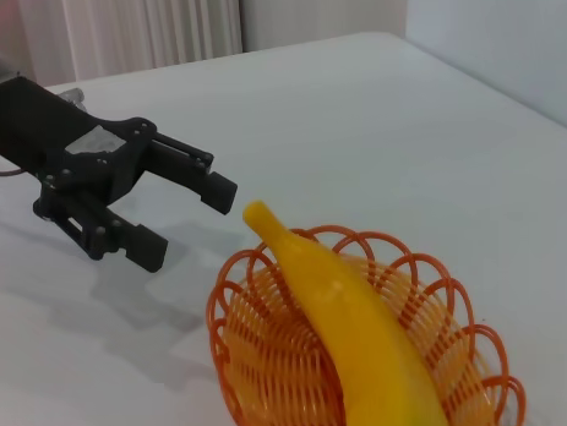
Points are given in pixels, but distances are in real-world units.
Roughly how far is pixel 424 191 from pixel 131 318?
22.8 centimetres

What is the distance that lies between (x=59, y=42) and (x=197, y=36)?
1.007ft

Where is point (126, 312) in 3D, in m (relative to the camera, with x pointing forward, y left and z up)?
(0.422, 0.090, -0.057)

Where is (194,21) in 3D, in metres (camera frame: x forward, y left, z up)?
(1.657, 0.201, 0.430)

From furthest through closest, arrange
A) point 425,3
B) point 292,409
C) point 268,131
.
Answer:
point 425,3, point 268,131, point 292,409

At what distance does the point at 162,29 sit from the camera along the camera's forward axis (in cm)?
163.3

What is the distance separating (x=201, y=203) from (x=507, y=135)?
25.4 centimetres

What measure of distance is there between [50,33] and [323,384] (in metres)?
1.446

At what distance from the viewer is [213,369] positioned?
38.0cm

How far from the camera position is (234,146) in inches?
23.63

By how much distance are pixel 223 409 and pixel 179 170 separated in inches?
5.44

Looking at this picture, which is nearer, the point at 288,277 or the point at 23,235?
the point at 288,277

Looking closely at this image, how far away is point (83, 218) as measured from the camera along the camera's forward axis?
362 mm

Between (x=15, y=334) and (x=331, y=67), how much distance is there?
0.449m

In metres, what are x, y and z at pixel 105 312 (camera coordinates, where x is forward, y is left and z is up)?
(0.423, 0.102, -0.057)

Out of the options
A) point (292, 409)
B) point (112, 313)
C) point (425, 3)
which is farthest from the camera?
point (425, 3)

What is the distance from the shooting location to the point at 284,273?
38.2 centimetres

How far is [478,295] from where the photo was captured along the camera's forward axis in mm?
426

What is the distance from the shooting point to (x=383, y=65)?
29.46 inches

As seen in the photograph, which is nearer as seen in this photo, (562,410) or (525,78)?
(562,410)

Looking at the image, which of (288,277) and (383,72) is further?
(383,72)

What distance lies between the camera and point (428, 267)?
1.460 ft

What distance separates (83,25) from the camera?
155.9 cm
